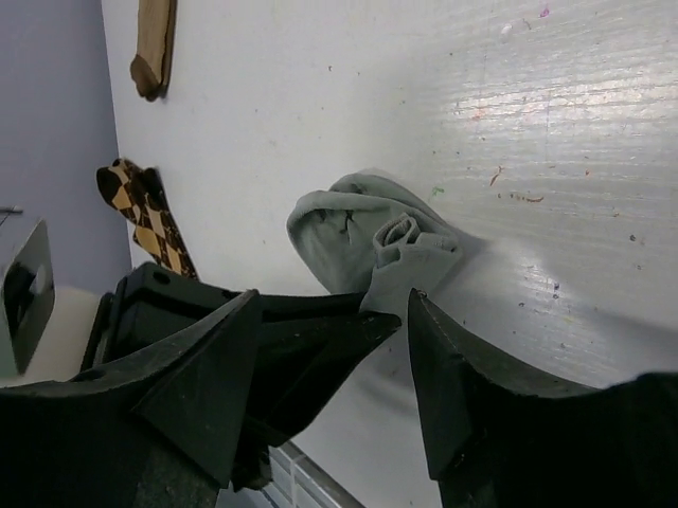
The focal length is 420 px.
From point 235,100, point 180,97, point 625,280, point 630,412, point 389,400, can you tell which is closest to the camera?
point 630,412

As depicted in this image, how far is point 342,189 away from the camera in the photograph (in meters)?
0.232

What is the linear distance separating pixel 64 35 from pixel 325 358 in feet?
2.163

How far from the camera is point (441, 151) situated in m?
0.192

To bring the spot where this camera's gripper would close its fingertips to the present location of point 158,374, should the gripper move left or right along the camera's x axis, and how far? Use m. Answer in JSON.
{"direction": "left", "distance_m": 0.029}

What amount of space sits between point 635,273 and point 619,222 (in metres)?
0.018

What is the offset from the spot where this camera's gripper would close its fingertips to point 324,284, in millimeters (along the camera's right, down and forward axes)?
(-8, 1, 100)

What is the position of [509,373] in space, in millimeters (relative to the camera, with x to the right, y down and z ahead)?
(30, 23, 78)

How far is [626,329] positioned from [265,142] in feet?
0.818

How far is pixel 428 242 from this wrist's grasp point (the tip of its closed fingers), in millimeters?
56

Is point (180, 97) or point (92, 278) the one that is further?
point (92, 278)

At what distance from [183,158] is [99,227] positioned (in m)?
0.330

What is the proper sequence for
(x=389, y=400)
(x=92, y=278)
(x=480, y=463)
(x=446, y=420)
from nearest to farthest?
1. (x=480, y=463)
2. (x=446, y=420)
3. (x=389, y=400)
4. (x=92, y=278)

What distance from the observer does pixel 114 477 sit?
0.204 ft

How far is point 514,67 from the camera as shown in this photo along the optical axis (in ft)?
0.527

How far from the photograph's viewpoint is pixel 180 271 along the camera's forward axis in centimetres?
45.7

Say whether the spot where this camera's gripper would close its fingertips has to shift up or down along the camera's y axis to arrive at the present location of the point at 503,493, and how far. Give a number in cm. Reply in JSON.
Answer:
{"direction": "down", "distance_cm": 1.9}

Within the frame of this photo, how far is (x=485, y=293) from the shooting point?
18.6 cm

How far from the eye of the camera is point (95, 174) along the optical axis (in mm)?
641

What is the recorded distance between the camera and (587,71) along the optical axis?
0.142m

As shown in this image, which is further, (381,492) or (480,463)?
(381,492)

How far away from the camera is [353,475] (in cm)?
28.5

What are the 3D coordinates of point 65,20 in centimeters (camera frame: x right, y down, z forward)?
(-40.1, -32.9, 58.5)

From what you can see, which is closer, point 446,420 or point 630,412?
point 630,412

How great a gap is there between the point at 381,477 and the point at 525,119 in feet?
0.736

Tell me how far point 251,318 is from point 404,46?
0.486 feet

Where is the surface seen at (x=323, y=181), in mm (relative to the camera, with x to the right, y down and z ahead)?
(-15, -44, 260)
